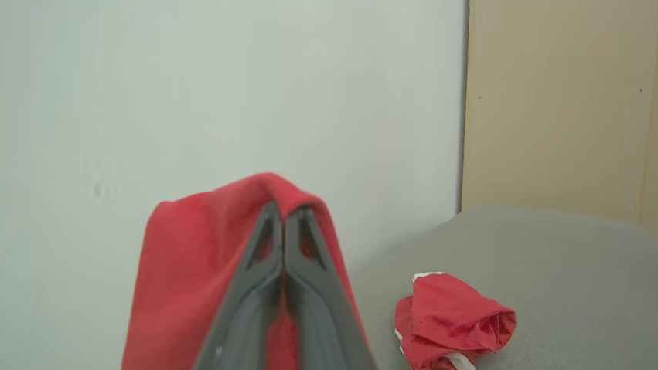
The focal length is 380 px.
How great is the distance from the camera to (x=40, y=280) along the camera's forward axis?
0.410 m

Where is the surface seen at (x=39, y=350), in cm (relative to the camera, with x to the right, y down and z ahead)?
(-36.0, 20.7, 41.0)

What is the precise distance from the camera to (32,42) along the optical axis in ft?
1.276

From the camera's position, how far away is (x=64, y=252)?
0.434 meters

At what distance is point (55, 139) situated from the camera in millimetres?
418

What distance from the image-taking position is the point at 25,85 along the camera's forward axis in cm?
38.7

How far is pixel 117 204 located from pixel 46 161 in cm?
10.8

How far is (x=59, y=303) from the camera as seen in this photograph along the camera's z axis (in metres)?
0.430

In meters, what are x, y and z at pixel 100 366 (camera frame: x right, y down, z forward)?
(-0.323, 0.260, 0.483)

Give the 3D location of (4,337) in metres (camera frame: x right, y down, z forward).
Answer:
(-0.377, 0.178, 0.377)

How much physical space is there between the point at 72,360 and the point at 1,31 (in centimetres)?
41.3

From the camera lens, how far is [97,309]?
0.475 metres

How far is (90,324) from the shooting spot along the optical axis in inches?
18.35

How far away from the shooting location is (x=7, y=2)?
1.194 feet
